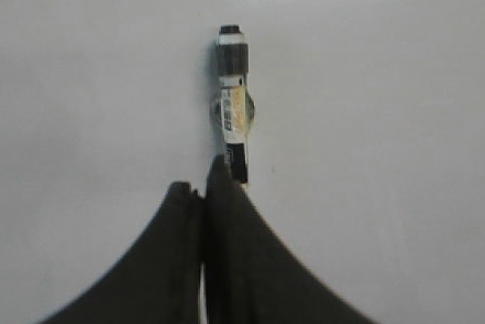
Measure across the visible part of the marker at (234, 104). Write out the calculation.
Actual size: about 2.3 cm
Opposite edges: (217, 105), (252, 104)
Size in the image = sqrt((252 - 217)^2 + (105 - 104)^2) = 35 px
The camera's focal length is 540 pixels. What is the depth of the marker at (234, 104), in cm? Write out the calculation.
Depth = focal length * actual size / size in the image = 540 * 2.3 / 35 = 35.5 cm
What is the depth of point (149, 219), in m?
0.385
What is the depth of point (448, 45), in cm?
36.9
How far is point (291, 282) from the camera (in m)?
0.075
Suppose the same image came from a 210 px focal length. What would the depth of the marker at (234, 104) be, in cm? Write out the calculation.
Depth = focal length * actual size / size in the image = 210 * 2.3 / 35 = 13.8 cm
